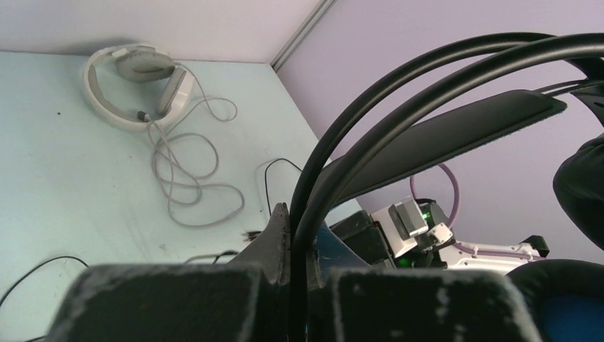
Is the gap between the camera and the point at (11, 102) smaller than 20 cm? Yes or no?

no

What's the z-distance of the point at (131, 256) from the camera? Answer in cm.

50.2 cm

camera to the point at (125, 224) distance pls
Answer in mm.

522 mm

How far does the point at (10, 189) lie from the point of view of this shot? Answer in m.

0.447 m

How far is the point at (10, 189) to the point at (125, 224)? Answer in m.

0.160 m

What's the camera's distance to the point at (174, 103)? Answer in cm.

62.7 cm

